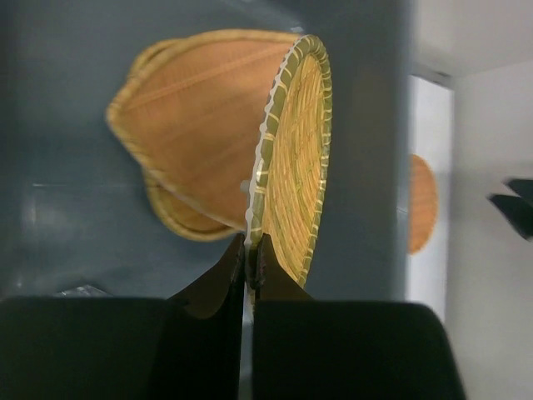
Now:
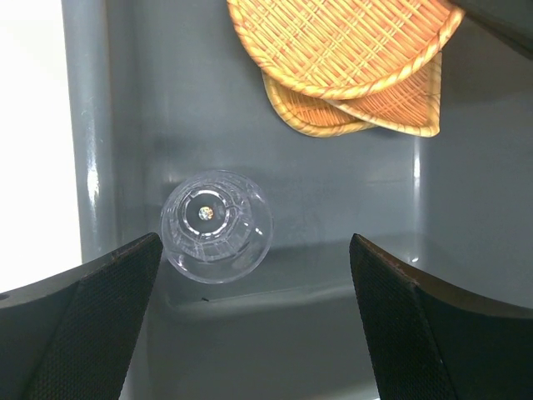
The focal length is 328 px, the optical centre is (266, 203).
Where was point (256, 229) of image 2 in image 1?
hidden
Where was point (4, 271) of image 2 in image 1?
out of view
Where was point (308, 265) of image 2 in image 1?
hidden
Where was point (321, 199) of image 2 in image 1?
hidden
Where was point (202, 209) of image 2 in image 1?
hidden
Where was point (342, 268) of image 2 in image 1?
hidden
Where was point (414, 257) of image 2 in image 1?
hidden
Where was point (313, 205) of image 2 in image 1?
hidden
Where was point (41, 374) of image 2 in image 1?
on the gripper
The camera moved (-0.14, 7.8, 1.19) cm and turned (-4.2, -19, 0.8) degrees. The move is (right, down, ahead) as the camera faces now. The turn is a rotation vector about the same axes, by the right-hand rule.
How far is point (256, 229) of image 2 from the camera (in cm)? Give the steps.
Same point in image 1: hidden, so can't triangulate
Estimated depth ≈ 33.3 cm
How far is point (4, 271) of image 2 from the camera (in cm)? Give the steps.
Same point in image 1: out of view, so can't triangulate
Estimated depth ≈ 27.7 cm
